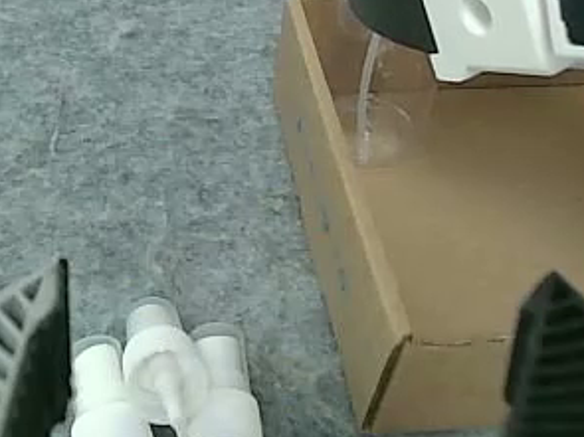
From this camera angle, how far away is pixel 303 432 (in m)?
0.296

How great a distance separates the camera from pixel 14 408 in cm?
9.5

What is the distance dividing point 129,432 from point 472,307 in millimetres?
147

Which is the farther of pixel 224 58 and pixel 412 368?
pixel 224 58

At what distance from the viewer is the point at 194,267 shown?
33.6 centimetres

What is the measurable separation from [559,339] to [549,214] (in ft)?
0.889

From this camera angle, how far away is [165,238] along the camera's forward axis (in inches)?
13.55

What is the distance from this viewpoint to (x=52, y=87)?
1.315 ft

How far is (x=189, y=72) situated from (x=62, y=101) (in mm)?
63

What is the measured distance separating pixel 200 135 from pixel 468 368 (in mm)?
169

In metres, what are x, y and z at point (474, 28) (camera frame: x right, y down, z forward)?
(0.048, -0.051, 0.243)

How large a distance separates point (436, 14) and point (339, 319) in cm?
11.0

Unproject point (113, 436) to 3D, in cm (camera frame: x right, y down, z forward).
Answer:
(-4.8, 5.9, 24.4)

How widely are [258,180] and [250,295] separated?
6.0cm

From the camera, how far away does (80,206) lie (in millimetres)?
350

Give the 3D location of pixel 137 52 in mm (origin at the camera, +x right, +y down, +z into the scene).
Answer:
(-75, -81, 426)

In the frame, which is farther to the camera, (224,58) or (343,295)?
(224,58)

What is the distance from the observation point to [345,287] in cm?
29.8

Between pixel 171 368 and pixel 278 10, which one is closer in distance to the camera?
pixel 171 368

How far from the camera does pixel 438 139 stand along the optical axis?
398mm

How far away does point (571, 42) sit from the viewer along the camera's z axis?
22.0 cm
